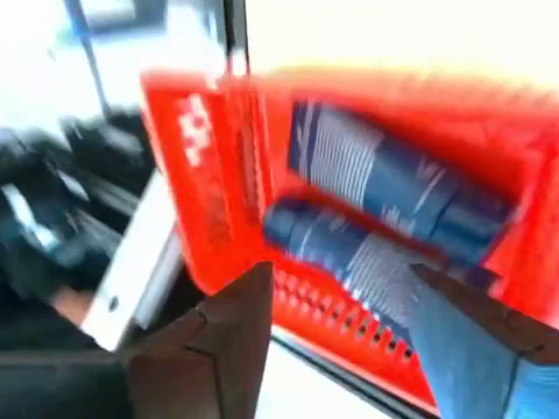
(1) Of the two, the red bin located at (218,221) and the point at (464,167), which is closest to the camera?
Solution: the point at (464,167)
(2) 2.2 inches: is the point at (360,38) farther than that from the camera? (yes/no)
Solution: yes
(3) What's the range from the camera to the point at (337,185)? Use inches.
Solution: 5.5 inches
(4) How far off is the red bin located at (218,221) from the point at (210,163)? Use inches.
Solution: 1.1 inches
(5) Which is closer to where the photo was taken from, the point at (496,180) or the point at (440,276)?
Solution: the point at (440,276)
